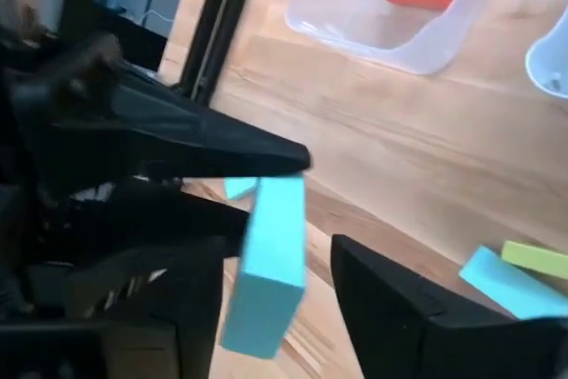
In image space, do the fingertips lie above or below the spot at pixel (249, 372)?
above
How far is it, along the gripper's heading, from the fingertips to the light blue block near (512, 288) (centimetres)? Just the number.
10.2
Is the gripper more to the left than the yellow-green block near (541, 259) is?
yep
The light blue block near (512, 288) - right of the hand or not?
yep
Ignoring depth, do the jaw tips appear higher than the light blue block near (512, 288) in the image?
yep
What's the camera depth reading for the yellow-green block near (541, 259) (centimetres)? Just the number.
21.6
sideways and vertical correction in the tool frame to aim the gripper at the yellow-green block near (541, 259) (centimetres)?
right 17.6; down 6.2
